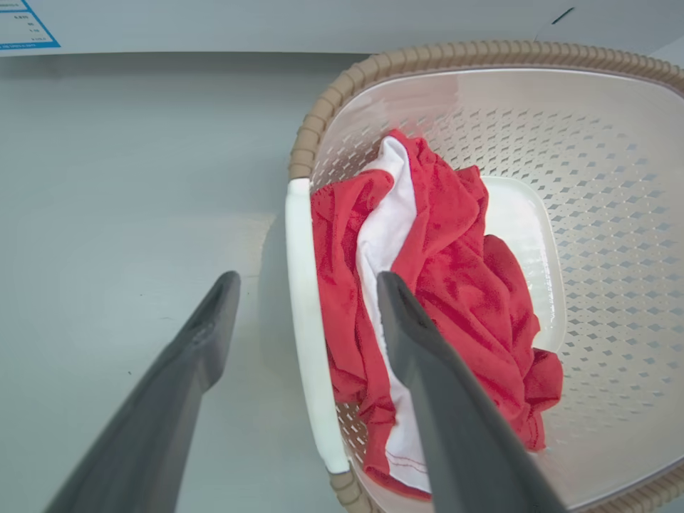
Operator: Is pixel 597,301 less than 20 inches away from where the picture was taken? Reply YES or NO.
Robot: YES
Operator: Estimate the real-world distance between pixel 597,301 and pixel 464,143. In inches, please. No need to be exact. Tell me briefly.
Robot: Straight-line distance, pixel 597,301 to pixel 464,143: 7 inches.
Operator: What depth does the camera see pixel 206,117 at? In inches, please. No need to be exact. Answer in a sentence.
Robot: The distance from the camera to pixel 206,117 is 11 inches.
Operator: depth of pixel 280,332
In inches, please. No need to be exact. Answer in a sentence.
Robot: Relative to the camera, pixel 280,332 sits at a depth of 10 inches.
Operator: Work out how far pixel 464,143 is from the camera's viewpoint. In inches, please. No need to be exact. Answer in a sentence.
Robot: Pixel 464,143 lies at roughly 10 inches from the camera.
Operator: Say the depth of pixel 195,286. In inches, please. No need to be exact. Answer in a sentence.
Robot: The range from the camera to pixel 195,286 is 10 inches.
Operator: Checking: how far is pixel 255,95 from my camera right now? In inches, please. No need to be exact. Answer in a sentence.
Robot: The z-distance from the camera to pixel 255,95 is 12 inches.
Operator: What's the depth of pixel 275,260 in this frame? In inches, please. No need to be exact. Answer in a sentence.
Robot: Pixel 275,260 is at a depth of 11 inches.
